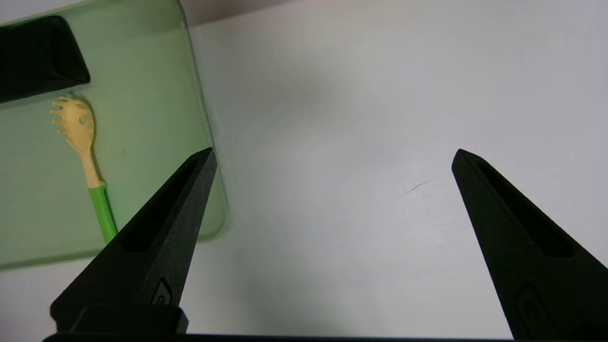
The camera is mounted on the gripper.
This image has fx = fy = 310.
- Quick one: depth of point column 439, row 185? Use a full sentence.
- The picture puts point column 439, row 185 at a depth of 0.312 m.
- Say the depth of point column 88, row 212. Tell me briefly.
- The depth of point column 88, row 212 is 0.358 m.
- What's the spatial distance between point column 393, row 232 and point column 442, row 175? Use a full sentence.
- Between point column 393, row 232 and point column 442, row 175, the distance is 0.078 m.
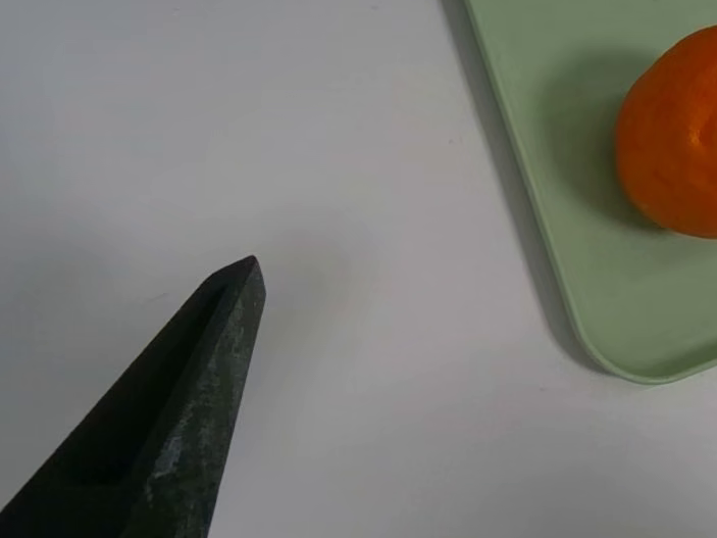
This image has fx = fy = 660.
- Quick one: depth of point column 346, row 270? Use a full sentence.
- The picture puts point column 346, row 270 at a depth of 0.258 m.
- Say the depth of point column 404, row 62. Tell me briefly.
- The depth of point column 404, row 62 is 0.266 m.
- What's the spatial distance between point column 378, row 189 and point column 404, row 62? Use a full sentence.
- Between point column 378, row 189 and point column 404, row 62, the distance is 0.052 m.
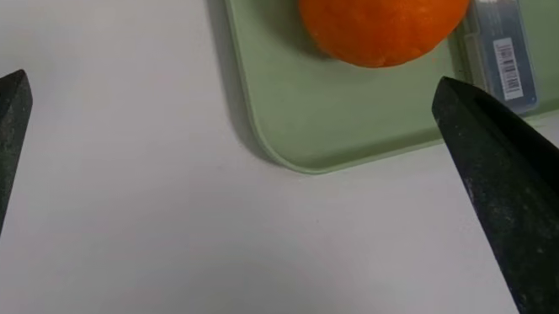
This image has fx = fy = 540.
- Quick one: depth of point column 342, row 64? Use a full sentence.
- The picture puts point column 342, row 64 at a depth of 0.300 m.
- Say the depth of point column 145, row 43. Tell me briefly.
- The depth of point column 145, row 43 is 0.260 m.
- What's the spatial distance between point column 308, row 185 and point column 479, row 195? Use a full sentence.
- Between point column 308, row 185 and point column 479, row 195, the distance is 0.186 m.
